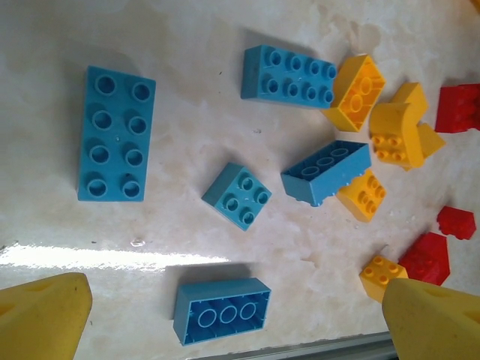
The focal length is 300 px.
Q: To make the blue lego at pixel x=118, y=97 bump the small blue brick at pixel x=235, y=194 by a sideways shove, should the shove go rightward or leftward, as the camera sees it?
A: Rightward.
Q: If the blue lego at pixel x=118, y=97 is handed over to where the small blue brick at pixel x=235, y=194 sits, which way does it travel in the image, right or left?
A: Right.
